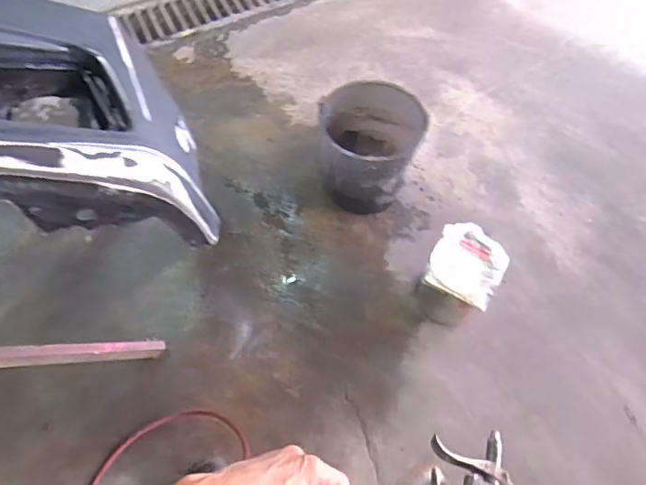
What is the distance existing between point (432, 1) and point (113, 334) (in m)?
1.74

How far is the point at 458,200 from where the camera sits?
5.467 feet

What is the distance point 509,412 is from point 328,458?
0.47 meters

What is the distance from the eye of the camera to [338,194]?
160.2 cm

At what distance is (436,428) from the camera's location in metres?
1.32

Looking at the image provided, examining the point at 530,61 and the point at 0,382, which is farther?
the point at 530,61

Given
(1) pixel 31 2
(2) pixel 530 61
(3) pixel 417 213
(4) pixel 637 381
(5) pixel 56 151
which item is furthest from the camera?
(2) pixel 530 61

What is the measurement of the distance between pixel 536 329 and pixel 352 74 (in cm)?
108.1

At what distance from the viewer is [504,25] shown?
2.15 meters

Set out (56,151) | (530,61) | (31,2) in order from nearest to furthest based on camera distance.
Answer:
(56,151) → (31,2) → (530,61)

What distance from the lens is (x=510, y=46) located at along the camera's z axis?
211.9 centimetres

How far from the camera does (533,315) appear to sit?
1.50 metres

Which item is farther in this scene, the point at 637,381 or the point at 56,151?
the point at 637,381

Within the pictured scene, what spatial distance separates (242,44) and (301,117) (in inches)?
18.26

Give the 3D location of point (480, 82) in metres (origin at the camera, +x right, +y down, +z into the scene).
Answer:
(0.582, -0.592, 1.949)

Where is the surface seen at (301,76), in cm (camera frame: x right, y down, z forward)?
(-8.2, -61.5, 192.9)

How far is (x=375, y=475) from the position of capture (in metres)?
1.24

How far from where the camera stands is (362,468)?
1.25 meters

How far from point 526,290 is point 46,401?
4.413 ft

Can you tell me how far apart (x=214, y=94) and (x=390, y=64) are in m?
0.68

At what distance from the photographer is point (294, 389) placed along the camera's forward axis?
4.400ft

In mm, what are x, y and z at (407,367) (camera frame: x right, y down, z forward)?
(228, 335, 1407)

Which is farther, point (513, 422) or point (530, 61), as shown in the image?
point (530, 61)
